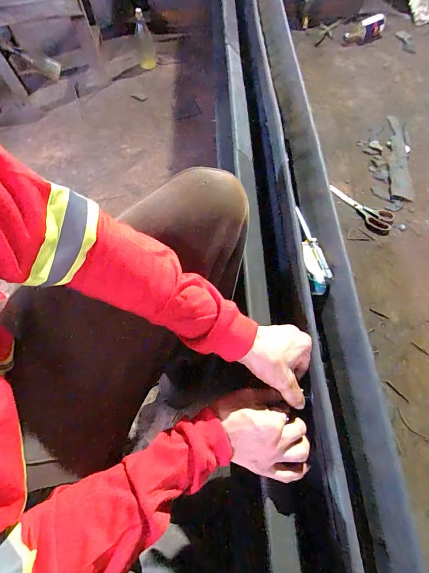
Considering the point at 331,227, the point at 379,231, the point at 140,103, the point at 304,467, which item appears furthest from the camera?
the point at 140,103

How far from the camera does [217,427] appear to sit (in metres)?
0.323

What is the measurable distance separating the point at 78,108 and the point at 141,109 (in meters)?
0.257

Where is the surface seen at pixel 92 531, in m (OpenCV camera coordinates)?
(-0.108, 0.216, 0.265)

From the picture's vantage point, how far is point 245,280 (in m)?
0.497

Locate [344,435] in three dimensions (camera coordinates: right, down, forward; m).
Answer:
(0.172, 0.196, 0.397)

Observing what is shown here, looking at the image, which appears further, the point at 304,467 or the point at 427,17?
the point at 427,17

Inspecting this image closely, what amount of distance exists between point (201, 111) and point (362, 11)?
87.9cm

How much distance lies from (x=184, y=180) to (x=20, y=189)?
7.50 inches

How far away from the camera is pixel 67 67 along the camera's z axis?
121.0 cm

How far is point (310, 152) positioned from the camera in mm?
600

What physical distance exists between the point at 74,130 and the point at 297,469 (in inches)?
50.88

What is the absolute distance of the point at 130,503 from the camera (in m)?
0.280

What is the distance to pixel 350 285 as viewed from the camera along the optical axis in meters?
0.452

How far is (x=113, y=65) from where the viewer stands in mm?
1217

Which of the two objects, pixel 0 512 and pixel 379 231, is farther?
pixel 379 231

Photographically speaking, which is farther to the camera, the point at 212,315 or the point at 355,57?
the point at 355,57

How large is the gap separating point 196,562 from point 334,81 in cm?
156.6

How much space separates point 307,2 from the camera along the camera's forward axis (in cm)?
126.0

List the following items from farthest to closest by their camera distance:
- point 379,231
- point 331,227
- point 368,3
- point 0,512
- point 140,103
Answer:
point 368,3 → point 140,103 → point 379,231 → point 331,227 → point 0,512

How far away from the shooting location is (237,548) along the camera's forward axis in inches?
18.91

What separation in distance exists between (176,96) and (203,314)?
3.673 feet

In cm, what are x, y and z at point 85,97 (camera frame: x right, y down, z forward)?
(-50.9, -74.3, 118.5)
